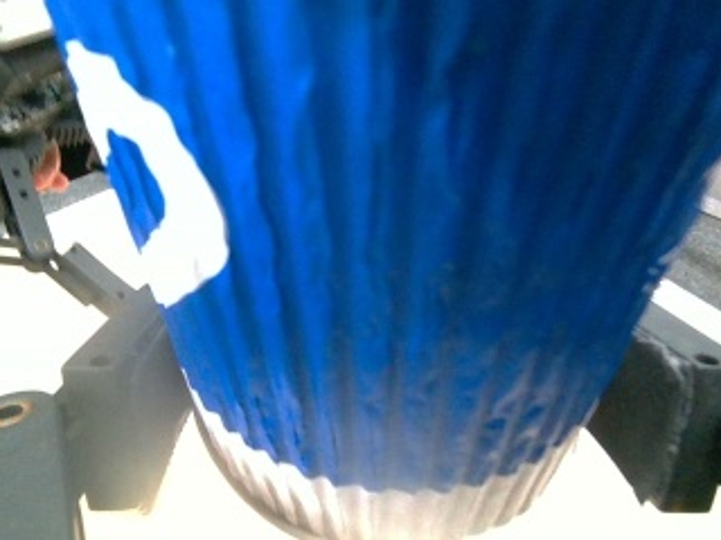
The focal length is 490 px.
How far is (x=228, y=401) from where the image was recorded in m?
0.063

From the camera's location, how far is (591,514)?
366 mm

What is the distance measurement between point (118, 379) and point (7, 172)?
177 millimetres

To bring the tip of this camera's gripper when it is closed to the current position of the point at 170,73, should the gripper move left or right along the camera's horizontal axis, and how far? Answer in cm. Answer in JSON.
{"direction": "left", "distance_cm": 1.7}

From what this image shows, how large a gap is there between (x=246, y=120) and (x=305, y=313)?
2.0 cm

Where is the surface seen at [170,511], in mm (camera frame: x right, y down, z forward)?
(-140, 178, 349)

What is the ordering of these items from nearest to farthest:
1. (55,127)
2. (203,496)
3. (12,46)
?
(12,46) → (55,127) → (203,496)

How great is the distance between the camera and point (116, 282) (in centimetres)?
19.9

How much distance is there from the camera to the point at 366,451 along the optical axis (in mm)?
61

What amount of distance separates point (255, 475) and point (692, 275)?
5.196 feet

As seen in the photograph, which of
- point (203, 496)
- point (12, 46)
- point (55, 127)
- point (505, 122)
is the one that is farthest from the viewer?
point (203, 496)

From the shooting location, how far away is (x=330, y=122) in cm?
3.8

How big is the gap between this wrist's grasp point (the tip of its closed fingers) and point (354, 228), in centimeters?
7.0

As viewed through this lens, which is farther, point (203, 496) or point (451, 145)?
point (203, 496)

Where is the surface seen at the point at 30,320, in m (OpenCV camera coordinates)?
(-0.326, 0.050, 0.461)

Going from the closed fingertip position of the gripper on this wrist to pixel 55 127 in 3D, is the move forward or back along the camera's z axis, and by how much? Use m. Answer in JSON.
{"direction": "forward", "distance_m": 0.101}

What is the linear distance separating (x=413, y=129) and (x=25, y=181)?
0.212 meters

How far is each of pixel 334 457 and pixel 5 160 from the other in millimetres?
204

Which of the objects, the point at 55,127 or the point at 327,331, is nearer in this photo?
the point at 327,331

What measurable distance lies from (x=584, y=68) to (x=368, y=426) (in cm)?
4.3

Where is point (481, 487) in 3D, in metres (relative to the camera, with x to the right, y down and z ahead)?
(0.016, 0.030, 0.068)

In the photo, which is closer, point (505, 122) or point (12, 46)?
point (505, 122)

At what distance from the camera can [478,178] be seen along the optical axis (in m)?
0.040

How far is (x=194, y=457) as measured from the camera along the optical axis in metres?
0.375

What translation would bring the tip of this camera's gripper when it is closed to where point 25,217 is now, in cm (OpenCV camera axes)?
(-13.7, -2.8, 7.6)

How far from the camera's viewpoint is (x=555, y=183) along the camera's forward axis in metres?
0.042

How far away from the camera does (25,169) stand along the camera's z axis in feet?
0.638
